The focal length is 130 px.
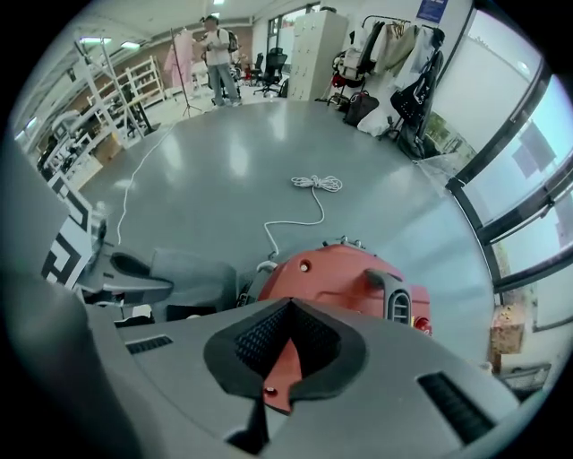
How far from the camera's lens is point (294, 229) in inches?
24.48

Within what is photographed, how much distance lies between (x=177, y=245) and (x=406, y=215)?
53.52 inches

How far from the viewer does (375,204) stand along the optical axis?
0.76 meters

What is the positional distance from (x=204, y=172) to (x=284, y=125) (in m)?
0.84

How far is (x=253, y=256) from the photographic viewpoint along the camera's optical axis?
547 millimetres

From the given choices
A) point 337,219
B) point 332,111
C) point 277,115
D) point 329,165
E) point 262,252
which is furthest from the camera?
point 332,111

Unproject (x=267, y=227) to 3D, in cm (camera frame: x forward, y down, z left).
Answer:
(60.9, -1.8, 10.7)

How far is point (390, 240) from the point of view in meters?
0.67

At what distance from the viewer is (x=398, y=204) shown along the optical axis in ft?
2.63

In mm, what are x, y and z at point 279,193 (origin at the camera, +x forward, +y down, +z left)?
(700, -202, 58)

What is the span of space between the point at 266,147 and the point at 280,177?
328 millimetres

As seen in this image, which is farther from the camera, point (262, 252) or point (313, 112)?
point (313, 112)

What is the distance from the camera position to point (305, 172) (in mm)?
795

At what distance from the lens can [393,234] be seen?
0.69 metres

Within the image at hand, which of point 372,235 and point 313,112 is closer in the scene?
point 372,235

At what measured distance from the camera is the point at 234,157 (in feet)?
2.58

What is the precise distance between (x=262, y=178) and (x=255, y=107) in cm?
131.2

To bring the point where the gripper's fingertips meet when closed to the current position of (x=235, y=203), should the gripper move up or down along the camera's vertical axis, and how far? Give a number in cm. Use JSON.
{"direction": "up", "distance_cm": 19.5}

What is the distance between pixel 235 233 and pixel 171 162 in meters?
0.80

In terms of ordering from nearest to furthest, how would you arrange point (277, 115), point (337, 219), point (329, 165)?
point (337, 219)
point (329, 165)
point (277, 115)

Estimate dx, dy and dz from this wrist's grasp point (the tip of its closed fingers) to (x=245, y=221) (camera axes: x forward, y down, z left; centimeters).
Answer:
(50.1, -9.6, 20.2)

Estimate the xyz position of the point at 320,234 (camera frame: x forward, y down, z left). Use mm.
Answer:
(628, 15, -143)

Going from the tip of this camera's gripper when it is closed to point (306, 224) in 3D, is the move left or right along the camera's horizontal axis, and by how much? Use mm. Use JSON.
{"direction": "right", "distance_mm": 83}

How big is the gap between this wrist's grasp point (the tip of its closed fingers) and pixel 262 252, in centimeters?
46.8

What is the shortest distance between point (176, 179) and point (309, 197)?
0.82 metres

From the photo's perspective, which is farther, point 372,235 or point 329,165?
point 329,165

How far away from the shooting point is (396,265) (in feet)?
1.98
